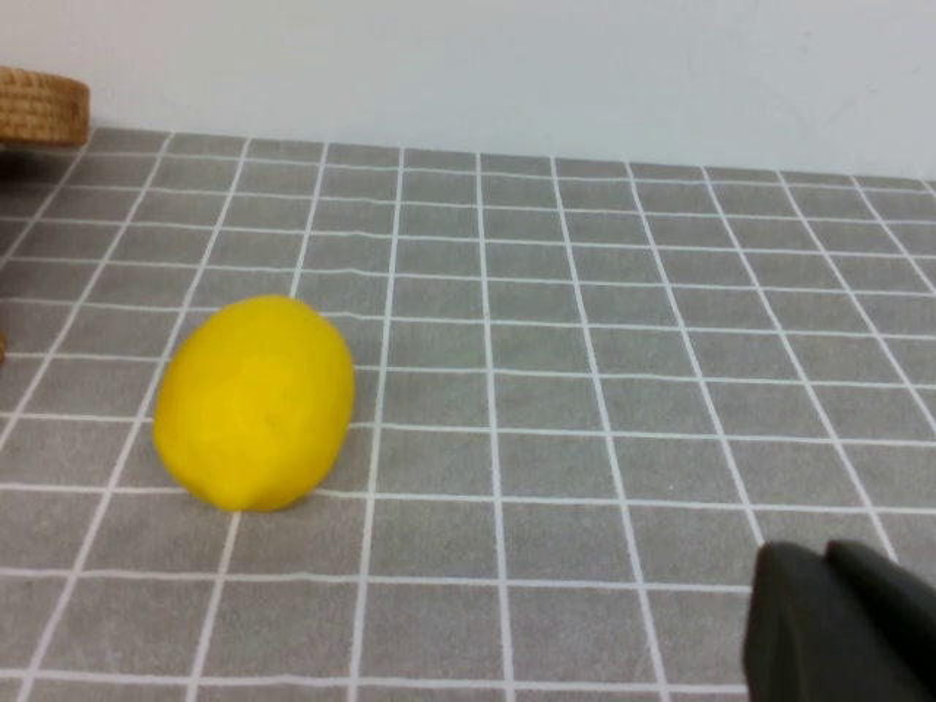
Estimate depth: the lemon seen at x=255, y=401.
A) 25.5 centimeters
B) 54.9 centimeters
A

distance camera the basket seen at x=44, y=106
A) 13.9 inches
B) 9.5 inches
A

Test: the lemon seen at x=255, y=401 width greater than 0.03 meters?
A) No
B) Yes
B

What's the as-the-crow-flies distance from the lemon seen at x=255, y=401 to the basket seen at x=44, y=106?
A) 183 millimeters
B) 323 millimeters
A

